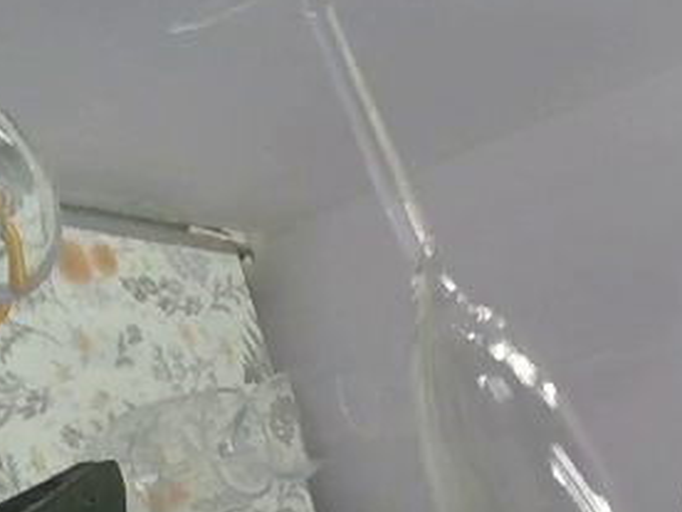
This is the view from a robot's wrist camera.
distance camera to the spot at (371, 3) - 25.9 inches.
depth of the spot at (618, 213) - 35.5 inches.
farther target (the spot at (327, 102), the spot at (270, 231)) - The spot at (270, 231).
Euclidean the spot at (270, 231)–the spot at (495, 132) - 10.4 inches.
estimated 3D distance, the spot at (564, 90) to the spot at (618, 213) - 4.9 inches.
